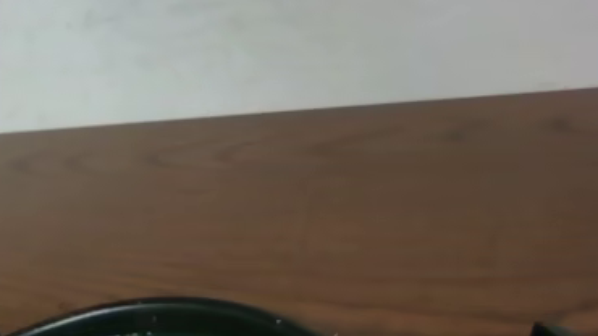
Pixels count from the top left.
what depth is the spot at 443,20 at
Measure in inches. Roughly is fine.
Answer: approximately 22 inches
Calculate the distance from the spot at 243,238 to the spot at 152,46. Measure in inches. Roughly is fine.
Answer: approximately 13 inches
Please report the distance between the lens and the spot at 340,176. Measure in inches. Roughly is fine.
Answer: approximately 19 inches
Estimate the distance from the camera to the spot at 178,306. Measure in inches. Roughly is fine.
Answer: approximately 13 inches
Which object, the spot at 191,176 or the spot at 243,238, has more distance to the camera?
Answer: the spot at 191,176
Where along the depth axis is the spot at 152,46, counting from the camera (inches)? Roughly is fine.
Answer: approximately 25 inches
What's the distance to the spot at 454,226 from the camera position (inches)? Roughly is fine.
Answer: approximately 16 inches
